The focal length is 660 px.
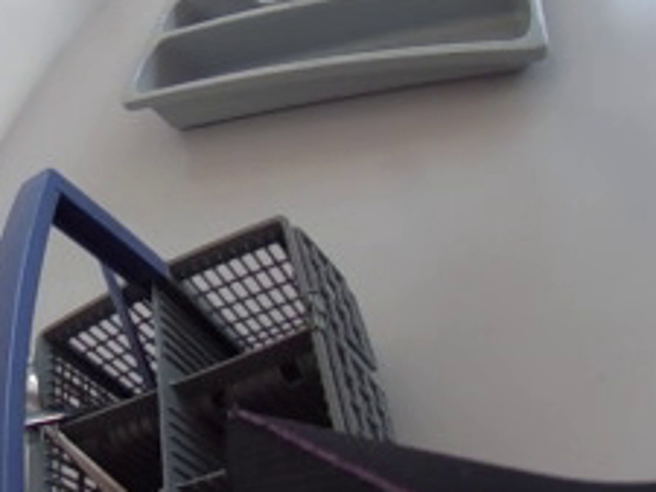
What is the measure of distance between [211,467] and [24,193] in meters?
0.141

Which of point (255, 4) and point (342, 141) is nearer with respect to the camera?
point (342, 141)

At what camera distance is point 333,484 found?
0.078m

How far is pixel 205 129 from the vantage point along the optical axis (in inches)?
22.50

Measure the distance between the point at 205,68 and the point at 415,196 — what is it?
269 mm

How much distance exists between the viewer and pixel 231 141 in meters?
0.547

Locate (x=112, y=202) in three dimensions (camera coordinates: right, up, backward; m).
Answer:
(-0.191, 0.040, -0.565)

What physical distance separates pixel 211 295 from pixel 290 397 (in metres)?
0.071

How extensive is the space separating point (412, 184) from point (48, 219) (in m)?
0.270

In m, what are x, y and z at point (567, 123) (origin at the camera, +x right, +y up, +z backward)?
(0.166, 0.078, -0.422)

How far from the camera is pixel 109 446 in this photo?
11.49 inches

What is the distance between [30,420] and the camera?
0.904ft

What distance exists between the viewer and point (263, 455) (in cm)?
9.8

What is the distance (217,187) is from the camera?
0.519 m

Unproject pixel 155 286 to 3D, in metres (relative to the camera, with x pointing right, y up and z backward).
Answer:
(-0.082, -0.020, -0.310)

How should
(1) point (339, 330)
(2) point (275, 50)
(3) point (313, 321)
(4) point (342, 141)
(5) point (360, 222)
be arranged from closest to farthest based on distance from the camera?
(3) point (313, 321)
(1) point (339, 330)
(5) point (360, 222)
(4) point (342, 141)
(2) point (275, 50)

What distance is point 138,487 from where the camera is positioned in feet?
0.977

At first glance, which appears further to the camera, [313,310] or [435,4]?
[435,4]

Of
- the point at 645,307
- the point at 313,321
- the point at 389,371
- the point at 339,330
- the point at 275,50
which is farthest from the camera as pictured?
the point at 275,50

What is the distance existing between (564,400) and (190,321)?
0.658 ft

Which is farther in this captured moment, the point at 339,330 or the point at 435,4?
the point at 435,4

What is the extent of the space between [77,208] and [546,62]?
355mm

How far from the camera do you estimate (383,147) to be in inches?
18.73
